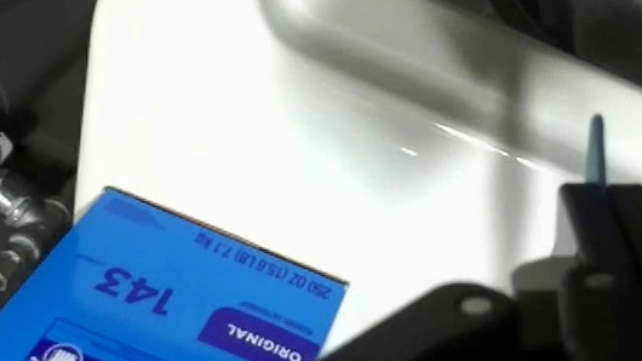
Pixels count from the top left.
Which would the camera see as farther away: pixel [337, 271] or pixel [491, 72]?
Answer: pixel [337, 271]
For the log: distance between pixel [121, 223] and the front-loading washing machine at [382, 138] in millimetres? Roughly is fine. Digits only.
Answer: 162
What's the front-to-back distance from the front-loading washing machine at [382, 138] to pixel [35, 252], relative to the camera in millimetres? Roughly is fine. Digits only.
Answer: 360
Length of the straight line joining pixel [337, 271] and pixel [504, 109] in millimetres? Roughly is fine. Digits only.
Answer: 149
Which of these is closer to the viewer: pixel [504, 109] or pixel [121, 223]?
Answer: pixel [504, 109]
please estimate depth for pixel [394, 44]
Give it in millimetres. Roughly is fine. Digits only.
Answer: 452
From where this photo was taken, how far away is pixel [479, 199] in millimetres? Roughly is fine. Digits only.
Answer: 460
